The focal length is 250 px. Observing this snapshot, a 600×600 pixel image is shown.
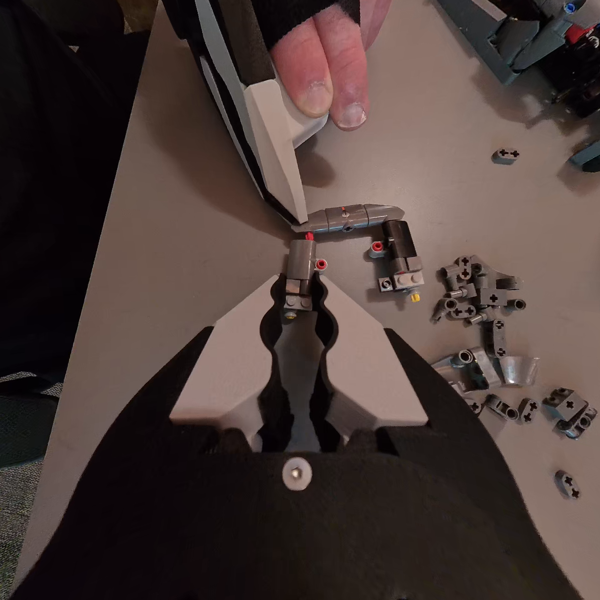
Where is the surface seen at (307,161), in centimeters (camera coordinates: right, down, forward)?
(0.5, -9.1, 16.5)

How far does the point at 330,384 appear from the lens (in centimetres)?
7.2

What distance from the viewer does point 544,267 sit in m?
0.162

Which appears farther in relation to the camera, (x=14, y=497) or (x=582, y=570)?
(x=14, y=497)

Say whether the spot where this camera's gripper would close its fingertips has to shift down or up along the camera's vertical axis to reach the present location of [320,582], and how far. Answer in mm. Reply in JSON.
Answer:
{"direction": "down", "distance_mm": 57}

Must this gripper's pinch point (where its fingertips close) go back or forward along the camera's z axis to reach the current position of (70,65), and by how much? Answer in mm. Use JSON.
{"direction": "forward", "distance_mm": 39}

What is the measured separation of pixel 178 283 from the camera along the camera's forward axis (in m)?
0.156

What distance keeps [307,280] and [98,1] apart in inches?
20.01

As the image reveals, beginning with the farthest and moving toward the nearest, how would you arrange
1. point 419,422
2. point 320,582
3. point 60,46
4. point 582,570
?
1. point 60,46
2. point 582,570
3. point 419,422
4. point 320,582

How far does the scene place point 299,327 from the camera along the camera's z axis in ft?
0.510

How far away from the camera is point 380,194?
6.47 inches

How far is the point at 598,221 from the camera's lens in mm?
165

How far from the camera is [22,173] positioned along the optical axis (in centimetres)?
16.0

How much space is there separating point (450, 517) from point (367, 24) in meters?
0.197

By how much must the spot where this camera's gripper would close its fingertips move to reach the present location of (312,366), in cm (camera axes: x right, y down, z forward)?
(0.7, 5.5, 0.1)

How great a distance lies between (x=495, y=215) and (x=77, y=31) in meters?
0.535

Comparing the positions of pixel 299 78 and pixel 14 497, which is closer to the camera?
pixel 299 78

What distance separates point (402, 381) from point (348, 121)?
0.127 meters

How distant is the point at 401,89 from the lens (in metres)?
0.171

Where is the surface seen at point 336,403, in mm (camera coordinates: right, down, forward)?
(10, 29, 70)

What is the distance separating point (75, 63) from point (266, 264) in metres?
0.231

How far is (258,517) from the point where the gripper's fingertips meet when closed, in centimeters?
12.1

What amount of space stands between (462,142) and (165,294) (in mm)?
218

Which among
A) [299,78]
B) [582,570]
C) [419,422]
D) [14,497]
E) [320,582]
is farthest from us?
[14,497]

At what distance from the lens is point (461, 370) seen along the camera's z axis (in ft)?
0.501

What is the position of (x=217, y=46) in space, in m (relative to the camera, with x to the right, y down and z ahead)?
(-0.034, -0.106, 0.106)

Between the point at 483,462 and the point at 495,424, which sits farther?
the point at 495,424
